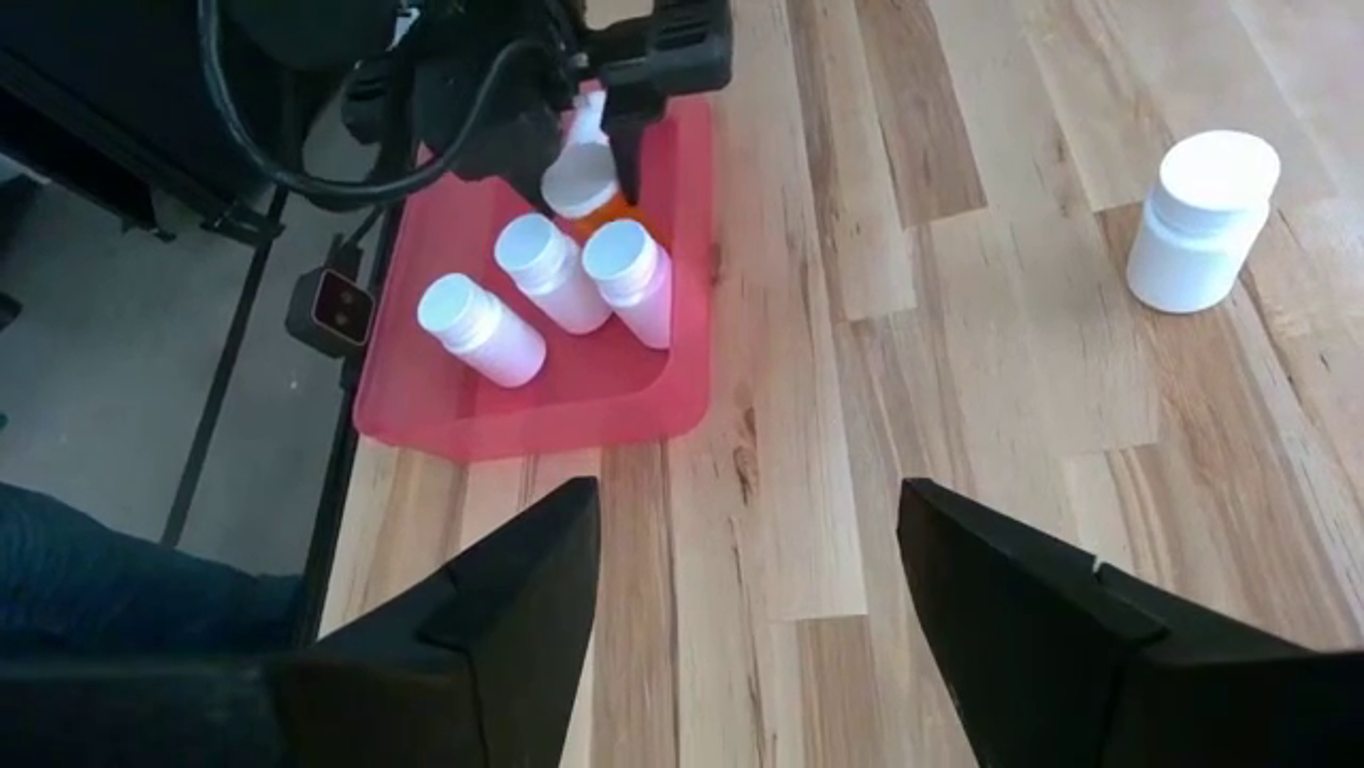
**Question:** What length does the bottle seen at (x=1205, y=214) have?
**Answer:** 2.9 inches

**Question:** What would you say the width of the bottle seen at (x=1205, y=214) is?
**Answer:** 1.6 inches

